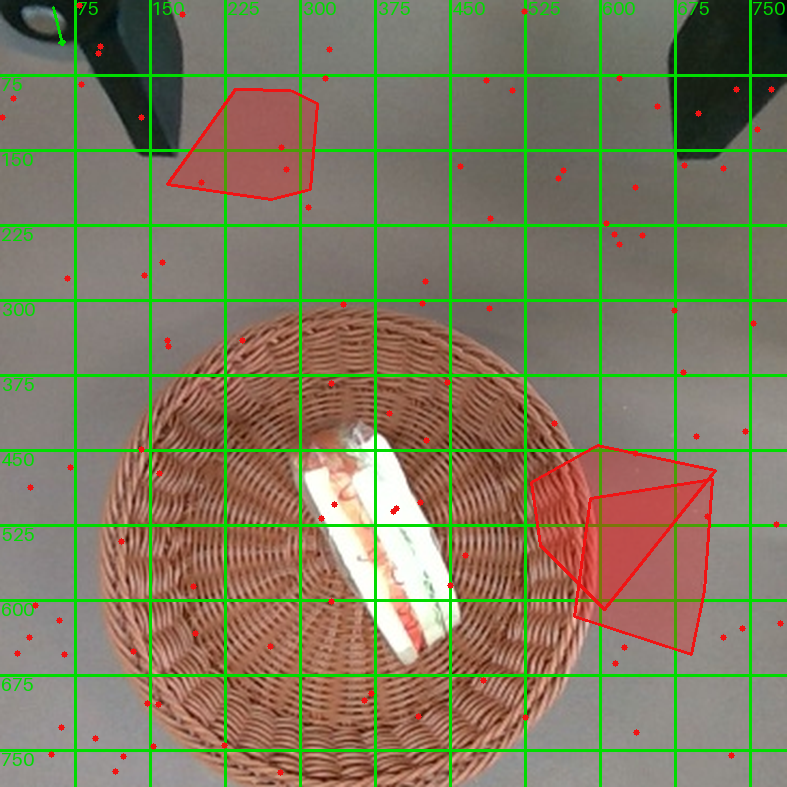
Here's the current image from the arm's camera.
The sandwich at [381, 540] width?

5.3 cm

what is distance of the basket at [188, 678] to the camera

49.0 cm

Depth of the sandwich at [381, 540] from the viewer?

45.2 cm

